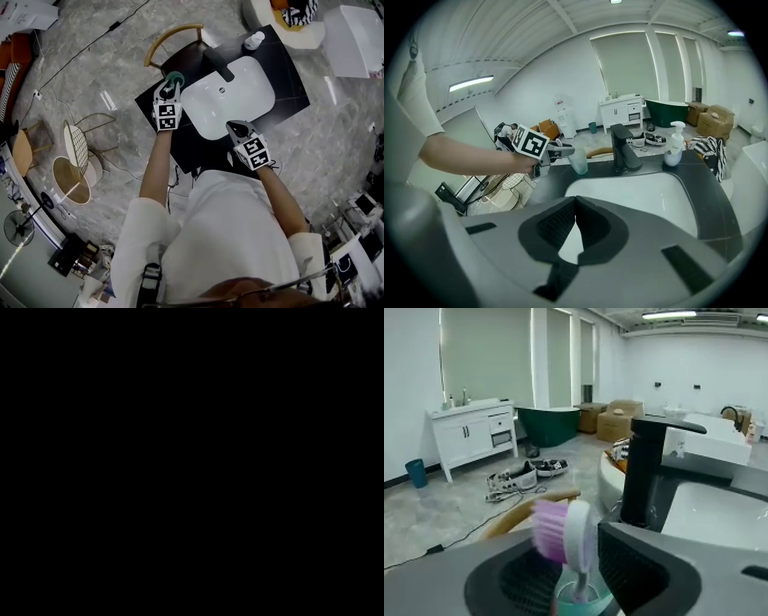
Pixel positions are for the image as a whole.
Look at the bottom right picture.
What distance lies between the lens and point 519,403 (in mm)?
2625

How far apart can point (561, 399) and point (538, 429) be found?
51.18 inches

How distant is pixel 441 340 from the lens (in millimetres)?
1434

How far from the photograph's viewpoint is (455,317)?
1424mm

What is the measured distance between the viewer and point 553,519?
77mm

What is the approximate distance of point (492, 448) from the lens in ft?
6.451

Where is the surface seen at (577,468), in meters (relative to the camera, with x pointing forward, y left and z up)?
(1.970, -0.013, -0.073)

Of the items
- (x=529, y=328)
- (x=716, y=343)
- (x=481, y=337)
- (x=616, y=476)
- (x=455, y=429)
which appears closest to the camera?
(x=616, y=476)

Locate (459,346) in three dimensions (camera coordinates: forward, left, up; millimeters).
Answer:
(1638, 1553, 1487)

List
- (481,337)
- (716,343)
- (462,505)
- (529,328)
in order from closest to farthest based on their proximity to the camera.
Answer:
(462,505), (481,337), (529,328), (716,343)

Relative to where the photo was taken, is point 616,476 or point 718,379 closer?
point 616,476

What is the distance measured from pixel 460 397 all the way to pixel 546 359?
1596 mm

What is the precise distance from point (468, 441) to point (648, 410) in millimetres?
4744

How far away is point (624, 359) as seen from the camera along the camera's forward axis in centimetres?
447.0

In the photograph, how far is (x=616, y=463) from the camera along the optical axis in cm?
132.6

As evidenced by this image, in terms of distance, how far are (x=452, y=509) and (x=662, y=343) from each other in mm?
5626

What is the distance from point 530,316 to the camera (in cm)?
217.1

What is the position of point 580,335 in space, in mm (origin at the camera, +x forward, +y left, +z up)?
(3026, -88, 2741)

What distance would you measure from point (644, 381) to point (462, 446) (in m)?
4.865

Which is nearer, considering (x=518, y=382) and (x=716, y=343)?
(x=518, y=382)

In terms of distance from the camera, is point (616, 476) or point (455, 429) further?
point (455, 429)

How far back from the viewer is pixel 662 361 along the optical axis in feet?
12.698

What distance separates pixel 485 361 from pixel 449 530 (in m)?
2.174
